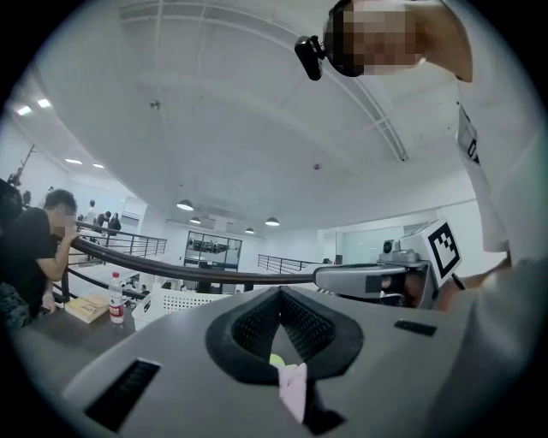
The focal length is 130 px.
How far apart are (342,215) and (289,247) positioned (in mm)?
2791

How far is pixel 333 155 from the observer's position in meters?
2.645

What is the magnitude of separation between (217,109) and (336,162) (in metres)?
2.837

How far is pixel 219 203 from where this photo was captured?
5263mm

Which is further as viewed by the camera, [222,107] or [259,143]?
[259,143]

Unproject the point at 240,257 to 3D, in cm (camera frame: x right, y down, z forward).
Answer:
(-178.5, 188.8, 640.9)

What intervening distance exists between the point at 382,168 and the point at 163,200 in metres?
7.622

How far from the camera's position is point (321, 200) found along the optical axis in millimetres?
3984

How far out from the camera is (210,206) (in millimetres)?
5582

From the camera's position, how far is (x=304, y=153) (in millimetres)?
2756

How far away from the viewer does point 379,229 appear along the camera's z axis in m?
3.750

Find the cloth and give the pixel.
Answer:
(294, 390)

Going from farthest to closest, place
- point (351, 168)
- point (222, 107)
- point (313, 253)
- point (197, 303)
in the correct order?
point (313, 253)
point (351, 168)
point (222, 107)
point (197, 303)

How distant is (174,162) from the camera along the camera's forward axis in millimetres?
2958

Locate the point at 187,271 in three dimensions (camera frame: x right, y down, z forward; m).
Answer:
(-0.505, 0.298, 0.641)

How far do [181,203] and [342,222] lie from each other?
15.055 feet

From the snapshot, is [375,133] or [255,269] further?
[255,269]

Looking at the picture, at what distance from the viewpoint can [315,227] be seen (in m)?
4.039
